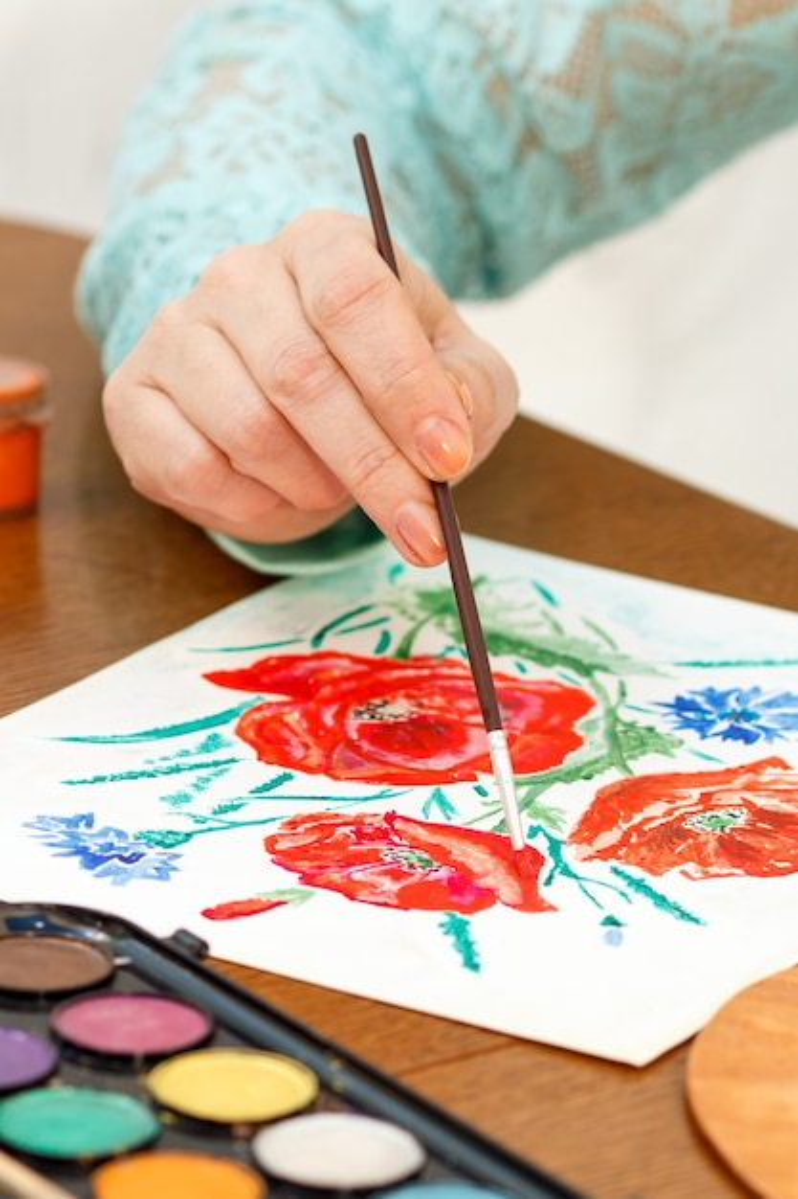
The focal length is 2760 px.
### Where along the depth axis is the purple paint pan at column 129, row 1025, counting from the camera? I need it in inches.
It's about 19.8in away.

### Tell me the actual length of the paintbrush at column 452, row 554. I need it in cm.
close to 16.7cm

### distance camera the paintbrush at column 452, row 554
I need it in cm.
63.9cm or so.

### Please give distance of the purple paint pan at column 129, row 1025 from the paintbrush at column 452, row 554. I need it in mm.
About 173mm apart.

